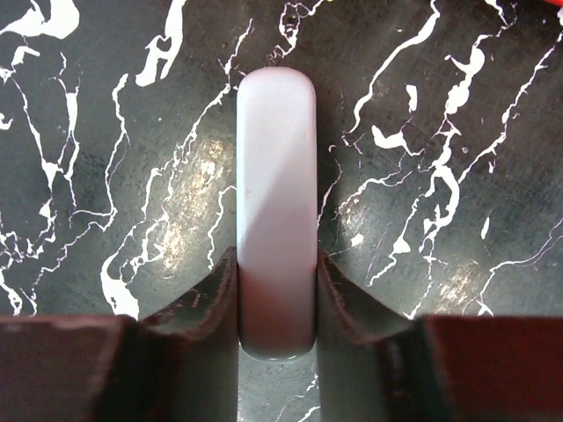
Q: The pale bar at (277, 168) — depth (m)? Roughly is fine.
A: It's 0.11 m away.
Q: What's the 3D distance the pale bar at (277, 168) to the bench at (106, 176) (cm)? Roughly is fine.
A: Straight line: 10 cm.
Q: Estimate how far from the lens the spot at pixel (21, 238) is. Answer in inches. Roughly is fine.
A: I'd say 7 in.
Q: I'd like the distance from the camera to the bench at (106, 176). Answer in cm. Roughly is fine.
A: 16 cm, roughly.
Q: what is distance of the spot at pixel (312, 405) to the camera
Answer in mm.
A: Looks like 179 mm.
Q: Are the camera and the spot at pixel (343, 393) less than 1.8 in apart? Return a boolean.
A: False
